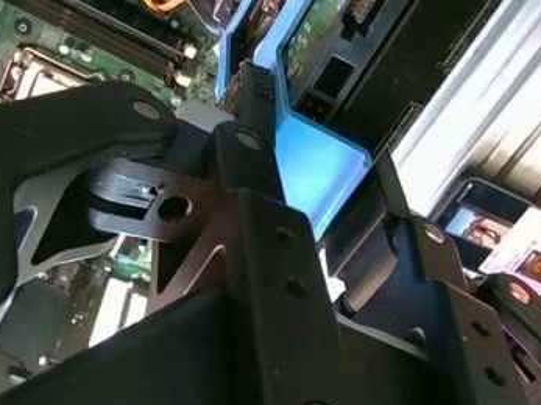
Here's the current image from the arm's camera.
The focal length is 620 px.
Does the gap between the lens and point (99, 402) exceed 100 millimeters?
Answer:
nope
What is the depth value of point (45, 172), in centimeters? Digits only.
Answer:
8.5
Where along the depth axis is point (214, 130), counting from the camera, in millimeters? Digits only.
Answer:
115
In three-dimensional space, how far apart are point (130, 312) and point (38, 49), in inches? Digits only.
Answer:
8.3
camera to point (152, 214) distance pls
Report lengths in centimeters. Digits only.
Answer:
10.7
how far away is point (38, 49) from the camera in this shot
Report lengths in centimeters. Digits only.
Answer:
41.0
